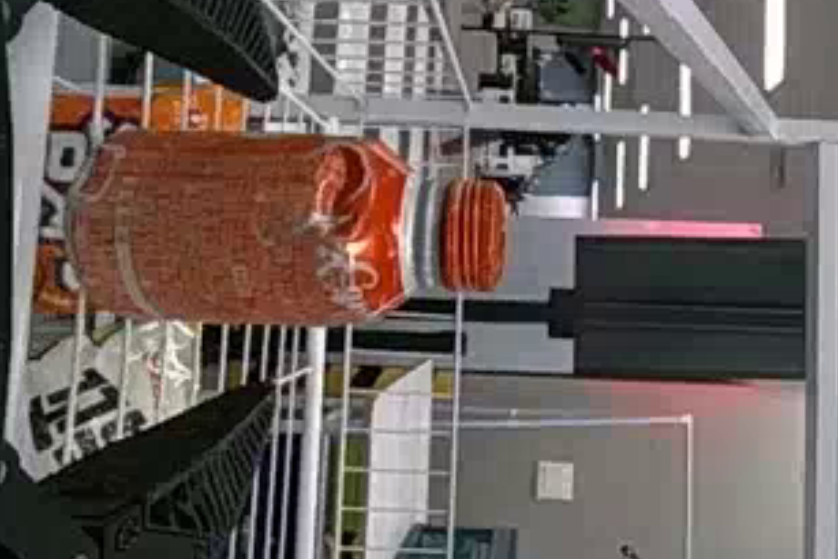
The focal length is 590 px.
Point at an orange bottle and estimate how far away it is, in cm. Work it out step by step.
Position in the image: (287, 230)
Opposite edges: (68, 223), (502, 236)
Size in pixels = √((502 - 68)² + (236 - 223)²) = 434 px
Real size ≈ 12.8 cm
Depth = focal length × real size / size in pixels = 590 × 12.8 / 434 = 17.4 cm
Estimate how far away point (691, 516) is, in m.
1.951
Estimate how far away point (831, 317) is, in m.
0.396
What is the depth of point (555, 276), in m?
2.148
